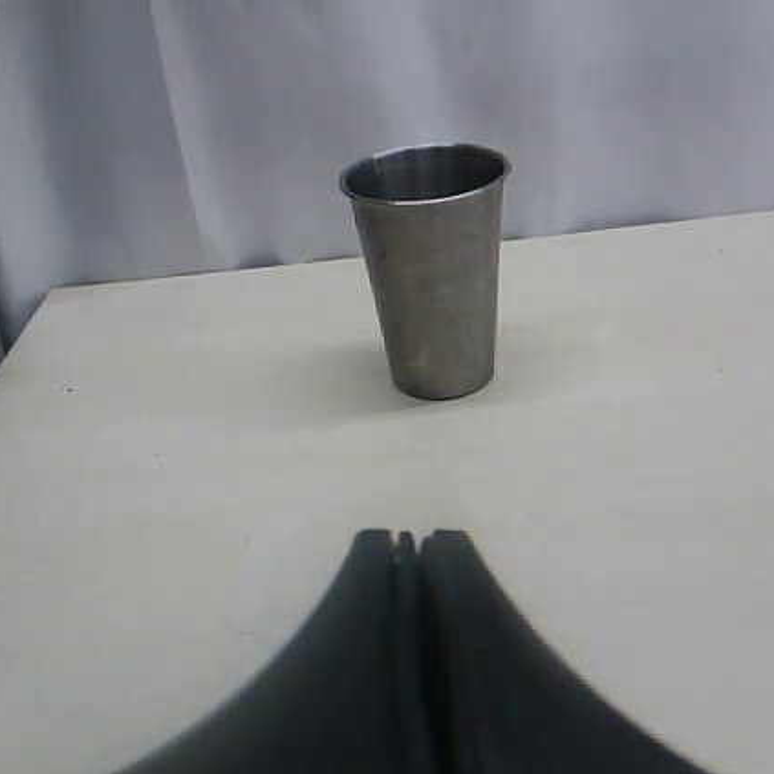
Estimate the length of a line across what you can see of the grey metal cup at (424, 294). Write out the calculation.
Actual size: about 14.1 cm
Endpoints: (424, 147), (424, 399)
Apparent size = 399 - 147 = 252 px
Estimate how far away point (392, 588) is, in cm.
9.6
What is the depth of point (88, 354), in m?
0.599
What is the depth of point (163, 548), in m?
0.422
